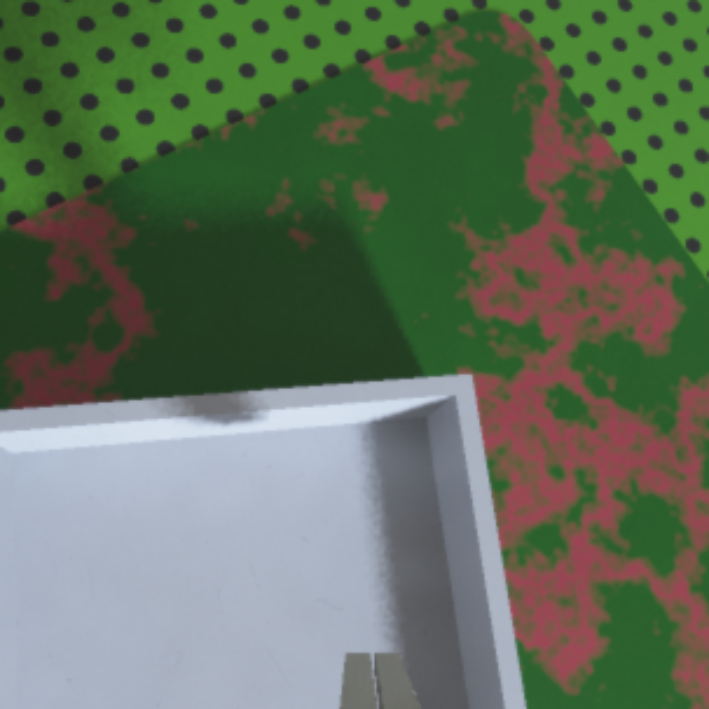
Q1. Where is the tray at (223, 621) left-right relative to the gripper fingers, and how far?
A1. 3.3cm to the left.

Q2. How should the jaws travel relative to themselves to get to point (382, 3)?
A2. 1.0cm to the right; 14.8cm up; 12.2cm forward.

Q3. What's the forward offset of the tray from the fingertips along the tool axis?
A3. 3.3cm.

